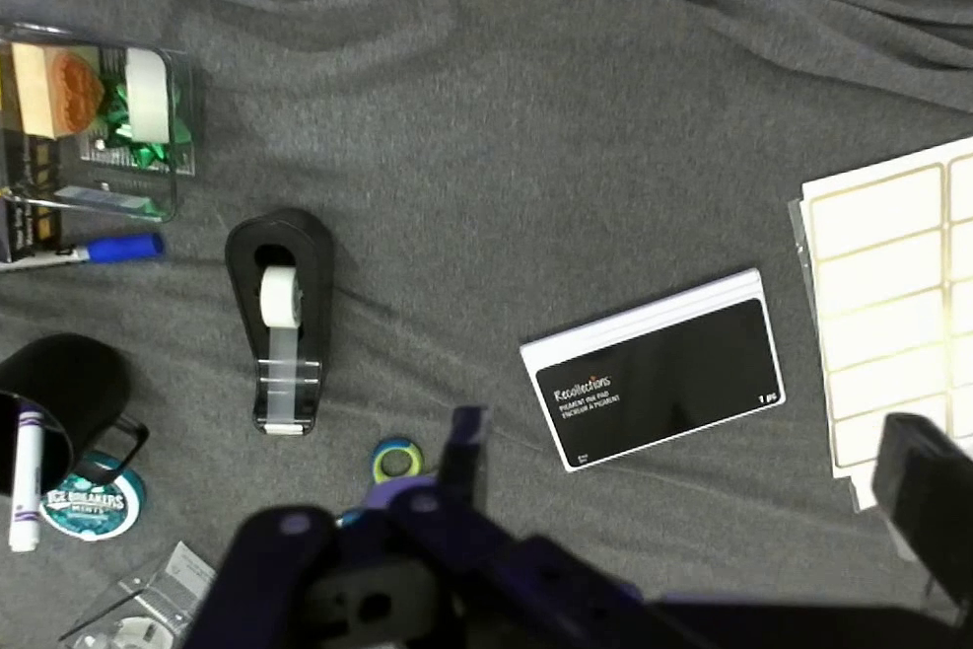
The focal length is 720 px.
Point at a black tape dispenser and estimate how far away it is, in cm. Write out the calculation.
Pixel: (314, 246)
Endpoints: (279, 208), (279, 434)
Apparent size = 434 − 208 = 226 px
Actual size ≈ 15.9 cm
Depth = focal length × actual size / apparent size = 720 × 15.9 / 226 = 50.7 cm
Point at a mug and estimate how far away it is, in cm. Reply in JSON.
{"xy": [85, 381], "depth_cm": 50.5}
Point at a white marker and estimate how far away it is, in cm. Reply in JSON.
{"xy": [27, 478], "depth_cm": 47.4}
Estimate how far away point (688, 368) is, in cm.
59.9
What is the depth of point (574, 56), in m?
0.490
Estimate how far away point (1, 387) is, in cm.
45.1
